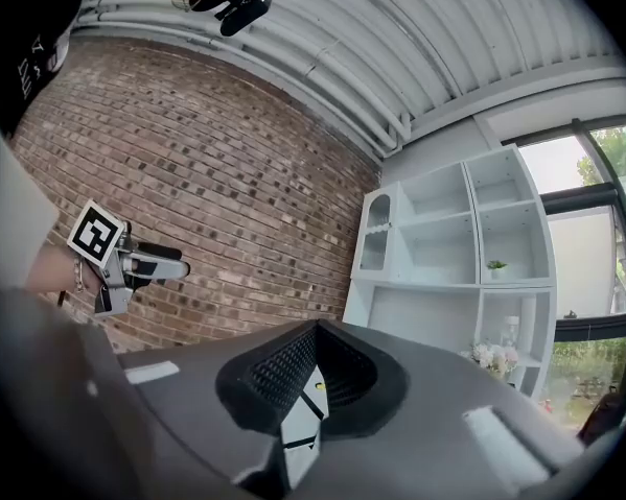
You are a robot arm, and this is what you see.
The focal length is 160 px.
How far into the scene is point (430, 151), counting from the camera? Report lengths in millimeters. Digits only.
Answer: 1070
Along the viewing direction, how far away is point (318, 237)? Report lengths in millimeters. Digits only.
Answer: 1038
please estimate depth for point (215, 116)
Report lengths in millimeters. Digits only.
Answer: 692
